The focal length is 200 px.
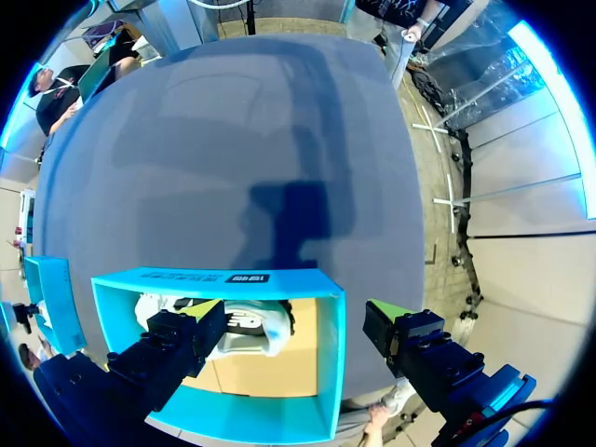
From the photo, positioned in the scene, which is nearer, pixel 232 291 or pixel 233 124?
pixel 232 291

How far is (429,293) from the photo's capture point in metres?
1.161

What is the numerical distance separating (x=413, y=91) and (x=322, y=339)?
78.51 inches

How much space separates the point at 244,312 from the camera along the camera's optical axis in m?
0.238

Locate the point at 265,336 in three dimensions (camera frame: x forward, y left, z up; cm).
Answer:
(26.5, 4.7, -16.6)

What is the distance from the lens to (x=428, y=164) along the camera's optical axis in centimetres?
119.7

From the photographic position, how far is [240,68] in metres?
0.347

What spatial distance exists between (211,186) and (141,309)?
26.7 cm

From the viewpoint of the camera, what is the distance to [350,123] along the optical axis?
1.166 ft

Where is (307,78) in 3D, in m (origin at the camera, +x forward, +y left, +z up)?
(0.356, -0.025, 0.340)

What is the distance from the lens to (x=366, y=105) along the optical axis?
362 mm

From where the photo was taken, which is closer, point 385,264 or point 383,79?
point 385,264

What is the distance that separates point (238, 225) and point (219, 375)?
12.62 inches

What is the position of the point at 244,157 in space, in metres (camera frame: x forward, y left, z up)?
(0.337, 0.096, 0.128)

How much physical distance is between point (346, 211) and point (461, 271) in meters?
1.596

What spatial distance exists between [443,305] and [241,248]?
164.4cm

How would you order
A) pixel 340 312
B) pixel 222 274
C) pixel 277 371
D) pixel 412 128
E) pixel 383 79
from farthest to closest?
pixel 412 128
pixel 383 79
pixel 277 371
pixel 222 274
pixel 340 312

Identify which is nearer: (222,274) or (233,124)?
(222,274)

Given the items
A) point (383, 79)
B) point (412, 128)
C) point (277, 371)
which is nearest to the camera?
point (277, 371)

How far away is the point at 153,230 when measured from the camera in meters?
0.317

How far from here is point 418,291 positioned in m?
0.346

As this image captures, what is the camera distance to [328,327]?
0.800 feet

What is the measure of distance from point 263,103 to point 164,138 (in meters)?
0.229
